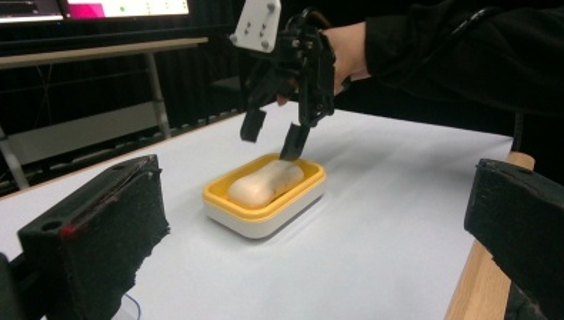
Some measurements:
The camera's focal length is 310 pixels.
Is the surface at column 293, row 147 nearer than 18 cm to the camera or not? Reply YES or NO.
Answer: NO
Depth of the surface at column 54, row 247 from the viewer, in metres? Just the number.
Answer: 0.056
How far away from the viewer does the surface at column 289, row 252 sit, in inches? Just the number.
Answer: 11.6
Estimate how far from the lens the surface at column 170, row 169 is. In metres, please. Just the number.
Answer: 0.475
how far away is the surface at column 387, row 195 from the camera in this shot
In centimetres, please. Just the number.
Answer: 37.8
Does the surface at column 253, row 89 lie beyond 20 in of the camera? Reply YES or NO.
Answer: NO
